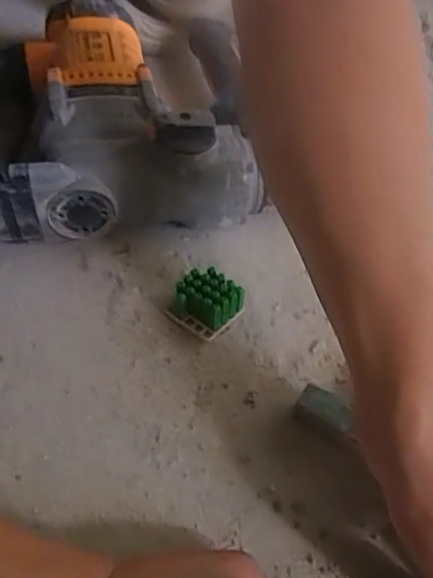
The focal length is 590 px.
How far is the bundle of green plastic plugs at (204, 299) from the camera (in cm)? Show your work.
Edge pixels: (177, 281), (234, 321)
True size ≈ 4.9 cm
Apparent size = √((234 − 177)² + (321 − 281)²) = 70 px
Depth = focal length × true size ÷ apparent size = 590 × 4.9 ÷ 70 = 41.3 cm
